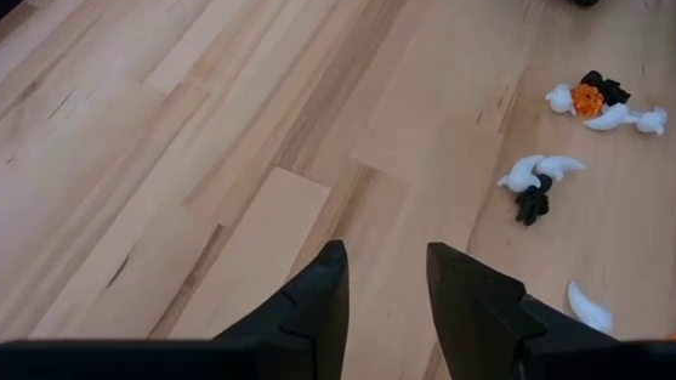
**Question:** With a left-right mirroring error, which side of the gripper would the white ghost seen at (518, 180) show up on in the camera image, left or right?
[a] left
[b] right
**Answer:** [a] left

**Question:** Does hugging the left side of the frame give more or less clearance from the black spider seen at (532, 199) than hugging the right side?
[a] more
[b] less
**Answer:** [a] more

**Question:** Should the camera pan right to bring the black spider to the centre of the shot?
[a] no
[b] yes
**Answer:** [b] yes

